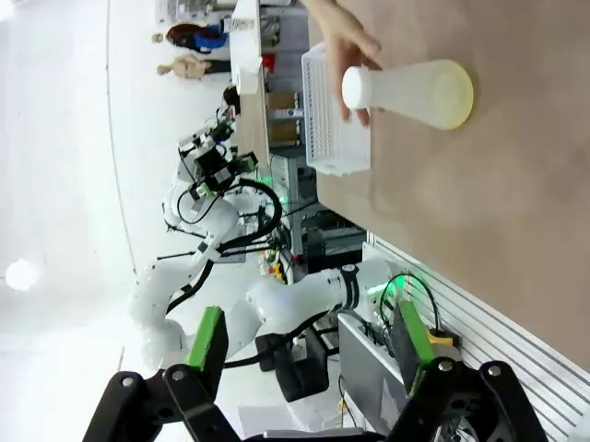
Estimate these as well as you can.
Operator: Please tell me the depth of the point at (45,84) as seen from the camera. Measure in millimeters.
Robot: Roughly 2724 millimeters.
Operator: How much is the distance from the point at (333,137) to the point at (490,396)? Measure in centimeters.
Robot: It comes to 80.9 centimeters.
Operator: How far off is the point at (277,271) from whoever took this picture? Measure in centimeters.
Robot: I'd say 212.9 centimeters.
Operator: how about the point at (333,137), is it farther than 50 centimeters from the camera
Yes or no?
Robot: Yes
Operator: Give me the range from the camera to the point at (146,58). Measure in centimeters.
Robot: Maybe 305.7 centimeters.
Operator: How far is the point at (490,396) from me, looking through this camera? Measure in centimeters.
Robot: I'd say 8.9 centimeters.
